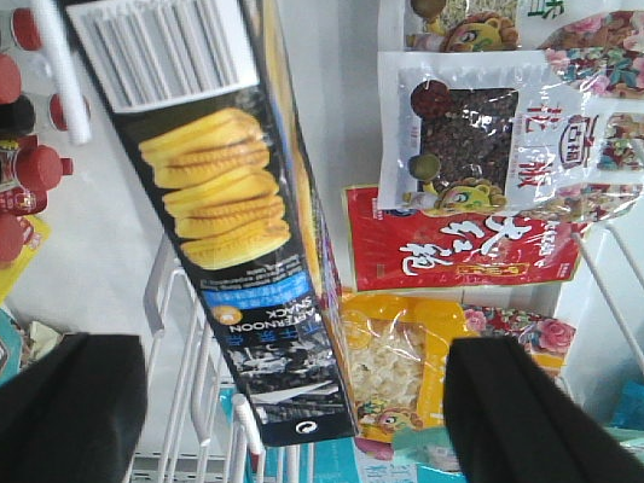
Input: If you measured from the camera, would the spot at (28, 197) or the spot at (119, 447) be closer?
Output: the spot at (119, 447)
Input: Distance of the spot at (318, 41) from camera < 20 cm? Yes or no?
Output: no
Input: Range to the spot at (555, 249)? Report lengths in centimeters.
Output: 56.5 cm
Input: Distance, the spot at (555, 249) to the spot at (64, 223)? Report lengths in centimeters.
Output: 50.0 cm
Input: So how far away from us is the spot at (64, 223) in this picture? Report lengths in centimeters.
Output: 63.9 cm
